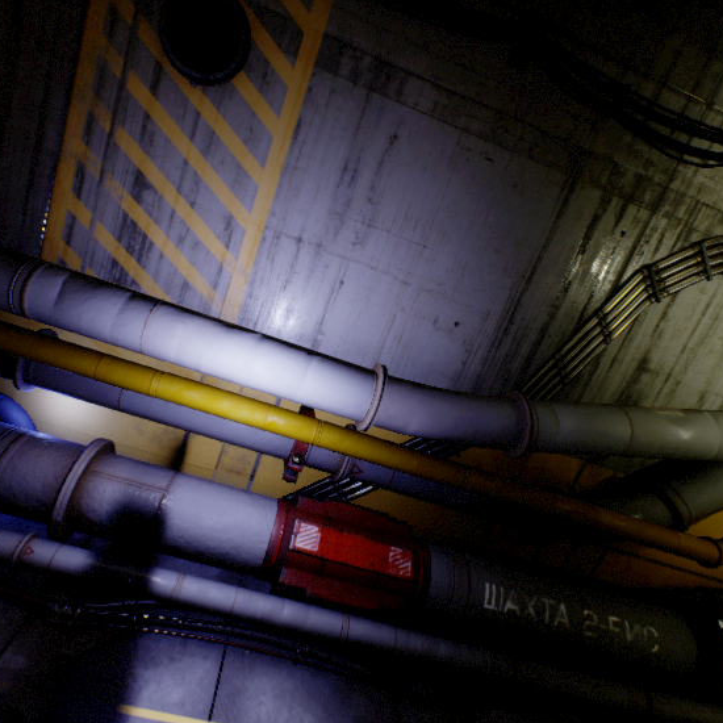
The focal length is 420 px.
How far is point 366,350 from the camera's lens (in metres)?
4.83

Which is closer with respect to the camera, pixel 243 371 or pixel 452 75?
pixel 243 371

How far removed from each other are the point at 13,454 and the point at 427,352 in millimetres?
4169

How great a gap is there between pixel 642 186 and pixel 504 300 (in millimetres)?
1854

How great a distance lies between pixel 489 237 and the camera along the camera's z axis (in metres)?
4.64

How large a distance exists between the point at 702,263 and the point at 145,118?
6130 mm

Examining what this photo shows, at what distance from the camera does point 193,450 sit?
4.92 metres

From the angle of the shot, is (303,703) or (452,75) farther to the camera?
(452,75)

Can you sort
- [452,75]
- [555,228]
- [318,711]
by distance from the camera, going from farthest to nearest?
[555,228]
[452,75]
[318,711]

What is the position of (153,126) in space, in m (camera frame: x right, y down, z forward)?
(-2.05, -2.30, 3.99)

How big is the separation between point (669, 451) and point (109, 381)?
5.18 m

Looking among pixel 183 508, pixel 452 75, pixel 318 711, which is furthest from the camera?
pixel 452 75

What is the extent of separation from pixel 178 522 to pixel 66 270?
239 cm

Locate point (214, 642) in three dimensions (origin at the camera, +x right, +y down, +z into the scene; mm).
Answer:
(-1217, 2320, 3447)

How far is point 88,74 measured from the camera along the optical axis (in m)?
3.82

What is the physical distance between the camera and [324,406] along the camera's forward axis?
3709 millimetres

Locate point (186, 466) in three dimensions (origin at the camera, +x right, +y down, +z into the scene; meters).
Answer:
(-2.11, 1.25, 4.95)

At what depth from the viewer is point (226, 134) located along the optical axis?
4088mm

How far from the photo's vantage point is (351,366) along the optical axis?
12.4ft

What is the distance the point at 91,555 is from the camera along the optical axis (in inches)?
134

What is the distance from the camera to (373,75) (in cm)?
410

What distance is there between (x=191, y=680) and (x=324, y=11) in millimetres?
5827

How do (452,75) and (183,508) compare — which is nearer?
(183,508)
